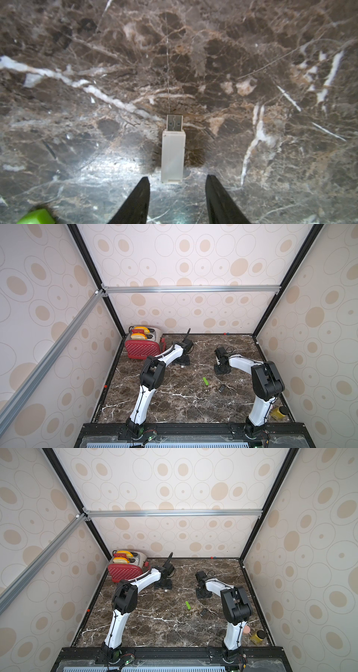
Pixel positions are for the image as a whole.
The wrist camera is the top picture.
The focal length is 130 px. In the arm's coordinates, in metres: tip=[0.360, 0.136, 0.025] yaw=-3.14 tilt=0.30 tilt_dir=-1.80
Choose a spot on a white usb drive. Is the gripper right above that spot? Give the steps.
White usb drive: at (173, 155)
Going straight down, the gripper lands at: (178, 177)
Offset right in the image ~ -0.005 m
Offset up in the image ~ 0.018 m
Image right, in the arm's axes = (cos(yaw), sin(yaw)) = (cos(-3.14), sin(-3.14)) = (-1.000, -0.002)
Image up, in the arm's axes = (-sin(yaw), cos(yaw)) = (0.002, -1.000)
Move = offset right * image right + offset up * image up = -0.005 * (-1.000, -0.002) + 0.018 * (0.002, -1.000) = (0.005, -0.018) m
New position = tip + move = (0.360, 0.136) + (0.005, -0.018) = (0.365, 0.118) m
Length of the move = sqrt(0.005**2 + (-0.018)**2) = 0.019 m
Lined up (within 0.02 m)? 0.019 < 0.02, so yes
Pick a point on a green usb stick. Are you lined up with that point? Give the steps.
Green usb stick: at (36, 216)
Going straight down, the gripper lands at: (178, 177)
Offset right in the image ~ -0.114 m
Offset up in the image ~ -0.031 m
Image right, in the arm's axes = (cos(yaw), sin(yaw)) = (cos(-3.14), sin(-3.14)) = (-1.000, -0.002)
Image up, in the arm's axes = (-sin(yaw), cos(yaw)) = (0.002, -1.000)
Move = offset right * image right + offset up * image up = -0.114 * (-1.000, -0.002) + (-0.031) * (0.002, -1.000) = (0.114, 0.031) m
New position = tip + move = (0.360, 0.136) + (0.114, 0.031) = (0.474, 0.167) m
Length of the move = sqrt(0.114**2 + 0.031**2) = 0.118 m
Lined up (within 0.02 m)? 0.118 >= 0.02, so no
